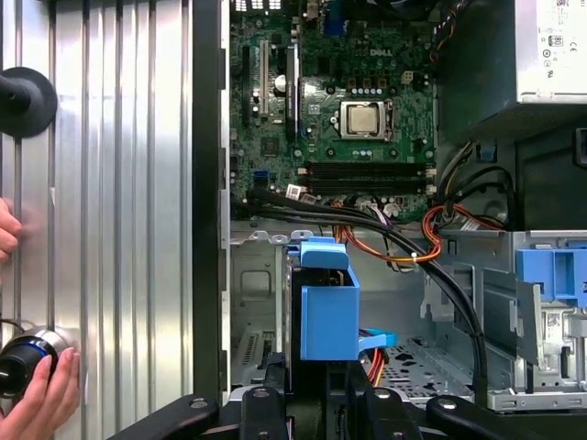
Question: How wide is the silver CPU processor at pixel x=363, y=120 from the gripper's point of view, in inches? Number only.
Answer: 1.8

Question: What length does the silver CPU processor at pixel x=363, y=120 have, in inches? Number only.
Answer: 2.7

